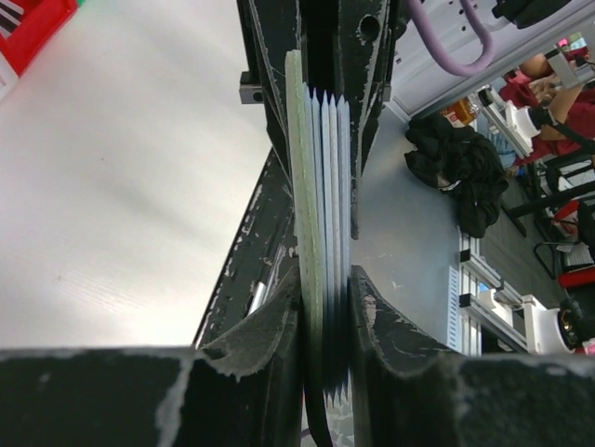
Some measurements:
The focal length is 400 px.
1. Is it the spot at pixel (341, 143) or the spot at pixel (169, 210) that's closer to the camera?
the spot at pixel (341, 143)
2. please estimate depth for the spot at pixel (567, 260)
around 3839mm
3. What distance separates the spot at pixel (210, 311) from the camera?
around 467mm
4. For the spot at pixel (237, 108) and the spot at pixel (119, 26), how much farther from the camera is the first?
around 82mm
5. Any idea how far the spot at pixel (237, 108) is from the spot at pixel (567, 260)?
around 4334mm
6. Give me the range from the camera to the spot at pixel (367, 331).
around 87mm
